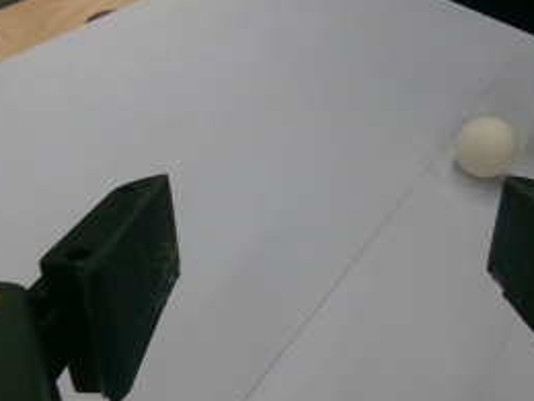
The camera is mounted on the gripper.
Ignore everything else; how wide is the white ball?
(A) 3.8 cm (B) 1.9 cm
Answer:
A
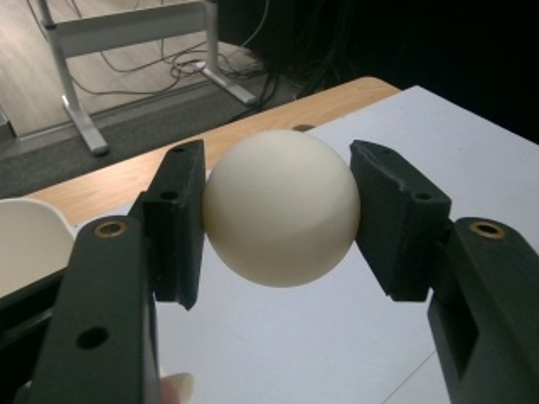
Ignore everything else; how wide is the white ping-pong ball?
(A) 3.1 cm (B) 4.5 cm (C) 1.4 cm (D) 2.1 cm
Answer:
B
